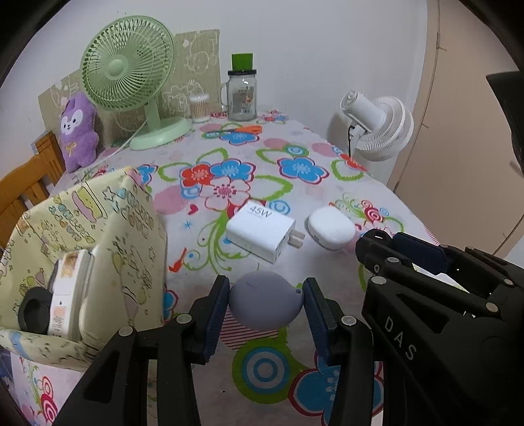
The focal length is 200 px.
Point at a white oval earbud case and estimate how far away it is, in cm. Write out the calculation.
Pixel: (331, 228)
Edges: (313, 211), (347, 245)
Size in the image = √((347 - 313)² + (245 - 211)²) = 48 px
Physical size ≈ 5.2 cm
Distance = focal length · physical size / size in the image = 200 · 5.2 / 48 = 21.7 cm
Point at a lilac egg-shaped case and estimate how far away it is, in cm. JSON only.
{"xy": [264, 300], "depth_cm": 11.0}
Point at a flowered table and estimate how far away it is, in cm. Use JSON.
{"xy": [295, 144], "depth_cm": 37.1}
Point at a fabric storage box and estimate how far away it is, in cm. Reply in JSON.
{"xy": [131, 229], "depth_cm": 12.0}
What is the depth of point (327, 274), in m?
0.187
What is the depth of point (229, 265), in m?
0.192
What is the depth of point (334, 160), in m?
0.337
